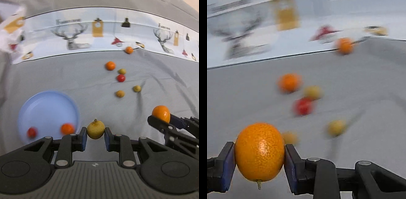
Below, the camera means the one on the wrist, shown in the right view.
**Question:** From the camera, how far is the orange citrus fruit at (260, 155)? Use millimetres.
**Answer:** The orange citrus fruit at (260, 155) sits about 124 millimeters away.

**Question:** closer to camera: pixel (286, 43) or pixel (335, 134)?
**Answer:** Going with pixel (335, 134).

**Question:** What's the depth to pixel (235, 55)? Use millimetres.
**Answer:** I'd say 600 millimeters.

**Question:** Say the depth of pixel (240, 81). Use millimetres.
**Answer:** Its depth is about 509 millimeters.

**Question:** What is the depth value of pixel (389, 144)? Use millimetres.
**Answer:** I'd estimate 339 millimeters.

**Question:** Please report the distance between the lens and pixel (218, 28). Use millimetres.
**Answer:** 644 millimeters or so.

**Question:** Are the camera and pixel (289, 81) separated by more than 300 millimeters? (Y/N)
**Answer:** Y.

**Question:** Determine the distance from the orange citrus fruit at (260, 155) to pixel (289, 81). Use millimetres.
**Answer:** approx 334 millimeters

